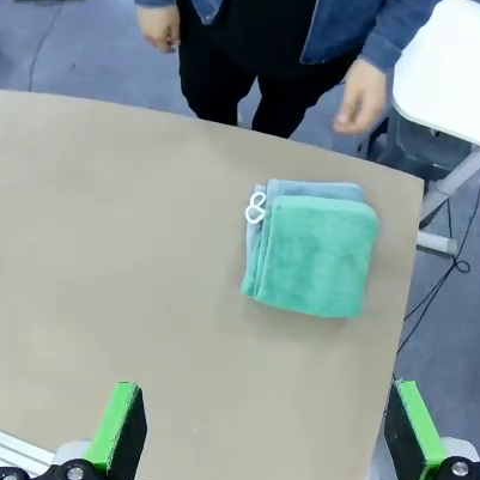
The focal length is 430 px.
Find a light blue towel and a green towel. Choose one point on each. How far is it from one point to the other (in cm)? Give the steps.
Light blue towel: at (332, 190), depth ≈ 67.8 cm
Green towel: at (310, 263), depth ≈ 60.5 cm
Gap across the image ≈ 13.0 cm
Depth gap = 67.8 - 60.5 = 7.3 cm
Distance = √(gap across the image² + depth gap²) = √(13.0² + 7.3²) = 14.9 cm
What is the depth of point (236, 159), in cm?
70.3
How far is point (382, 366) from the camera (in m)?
0.65
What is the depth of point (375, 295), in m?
0.67
